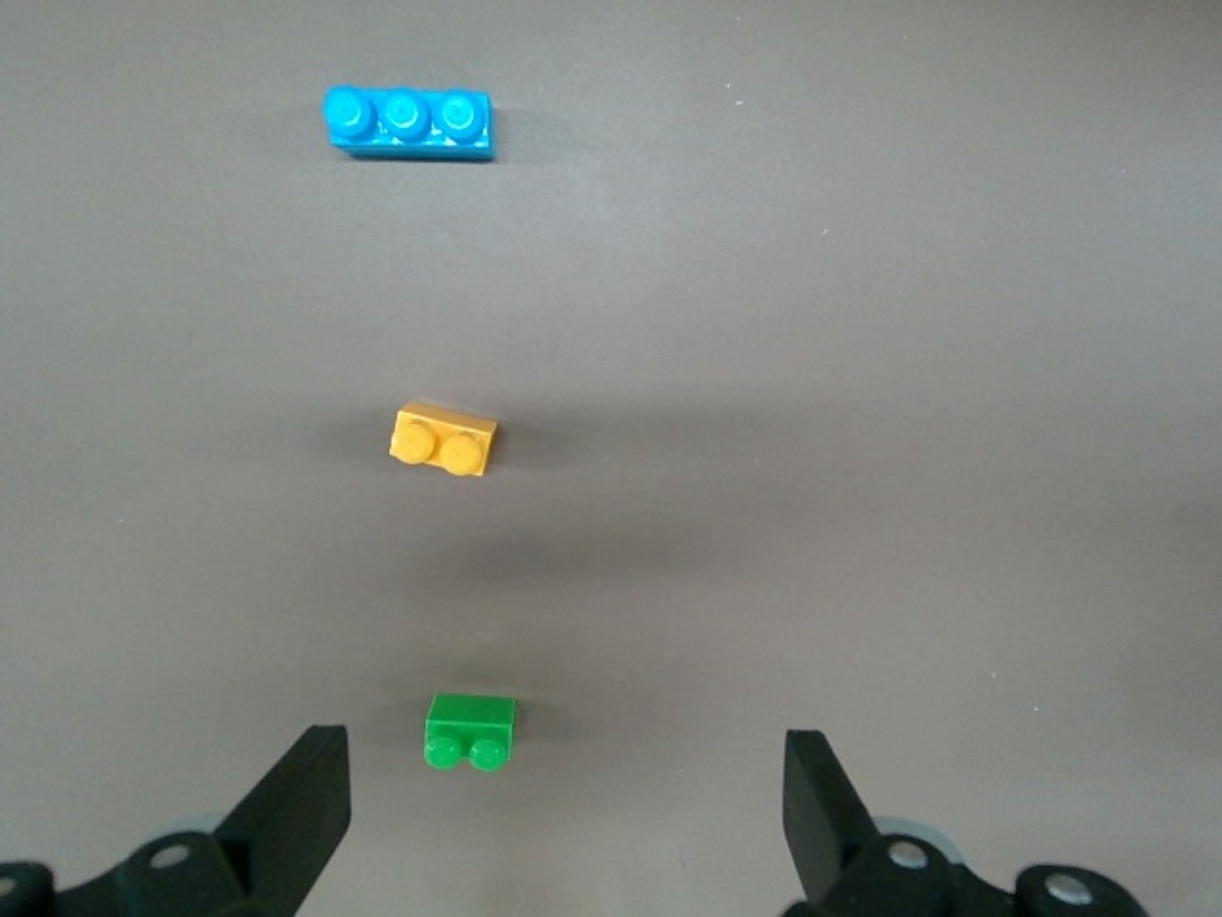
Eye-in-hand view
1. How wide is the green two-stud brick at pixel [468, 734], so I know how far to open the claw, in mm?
64
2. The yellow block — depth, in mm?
475
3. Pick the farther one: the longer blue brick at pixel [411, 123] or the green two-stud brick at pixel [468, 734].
green two-stud brick
